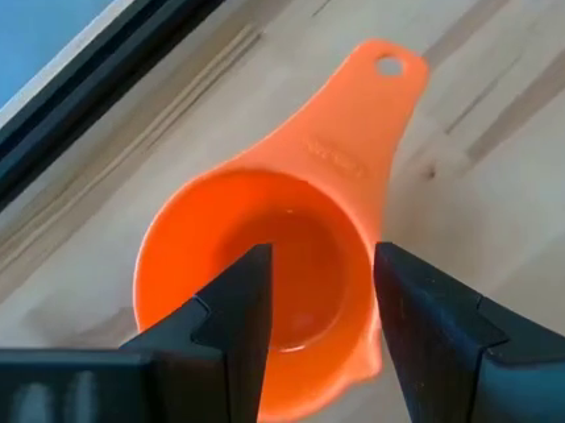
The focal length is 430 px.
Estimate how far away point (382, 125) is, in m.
0.140
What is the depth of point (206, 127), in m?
0.203
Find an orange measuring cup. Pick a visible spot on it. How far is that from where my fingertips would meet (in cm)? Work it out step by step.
Where the fingertips would meet: pixel (329, 264), depth ≈ 11.0 cm
Orange measuring cup: pixel (291, 197), depth ≈ 17.2 cm
Forward = object depth − fingertip depth = 17.2 − 11.0 = 6.2 cm
Right of the fingertips ≈ -0.9 cm
Down from the fingertips ≈ -1.6 cm
Total distance = √(forward² + right² + down²) = √(6.2² + (-0.9)² + (-1.6)²) = 6.5 cm
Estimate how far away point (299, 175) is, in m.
0.137
